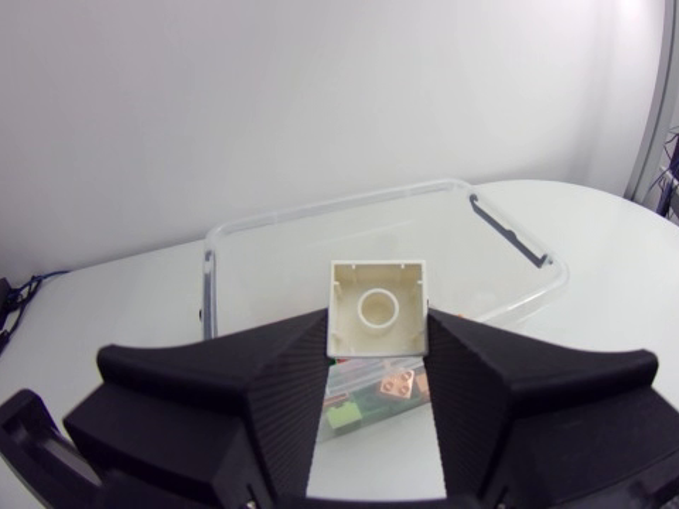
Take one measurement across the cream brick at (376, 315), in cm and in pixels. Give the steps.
Real size ≈ 3.1 cm
Edge pixels: (376, 262), (376, 357)
Size in the image = 357 − 262 = 95 px
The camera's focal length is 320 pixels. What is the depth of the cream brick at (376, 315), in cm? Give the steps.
Distance = focal length × real size / size in the image = 320 × 3.1 / 95 = 10.4 cm
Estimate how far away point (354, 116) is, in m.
0.553
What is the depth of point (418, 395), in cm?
28.3
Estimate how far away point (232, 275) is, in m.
0.290
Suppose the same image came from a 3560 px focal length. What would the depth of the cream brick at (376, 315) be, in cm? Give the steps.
Distance = focal length × real size / size in the image = 3560 × 3.1 / 95 = 116.2 cm
